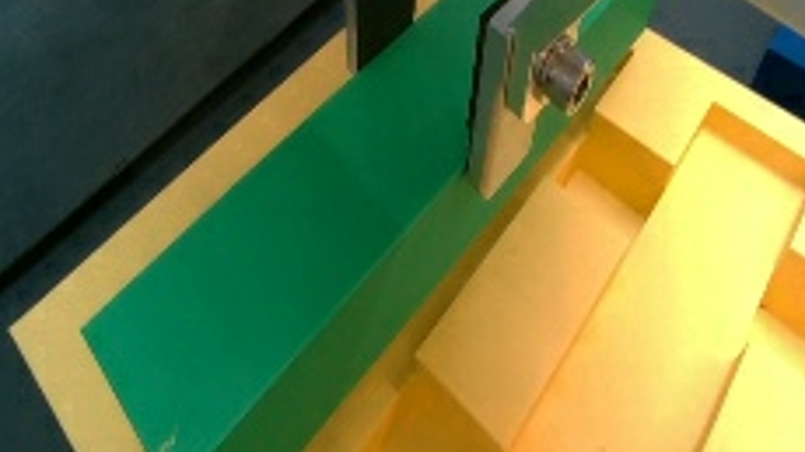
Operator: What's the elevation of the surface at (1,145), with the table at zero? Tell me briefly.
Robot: Its height is 3.2 cm.
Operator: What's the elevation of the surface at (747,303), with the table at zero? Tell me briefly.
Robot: Its height is 4.3 cm.
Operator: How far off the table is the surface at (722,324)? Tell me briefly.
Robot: Its height is 4.3 cm.
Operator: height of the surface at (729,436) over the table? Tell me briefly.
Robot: Its height is 5.2 cm.
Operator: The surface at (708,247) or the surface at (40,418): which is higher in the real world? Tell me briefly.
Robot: It's the surface at (708,247).
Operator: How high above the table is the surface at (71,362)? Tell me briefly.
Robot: It's 5.3 cm up.
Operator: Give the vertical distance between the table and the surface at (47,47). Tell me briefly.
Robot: It's 4.6 cm up.
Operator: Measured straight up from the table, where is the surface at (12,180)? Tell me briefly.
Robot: It's 2.4 cm up.
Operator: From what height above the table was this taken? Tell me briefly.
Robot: The camera is at 20.0 cm.
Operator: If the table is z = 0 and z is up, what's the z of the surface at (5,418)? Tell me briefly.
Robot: It's 0.0 cm up.
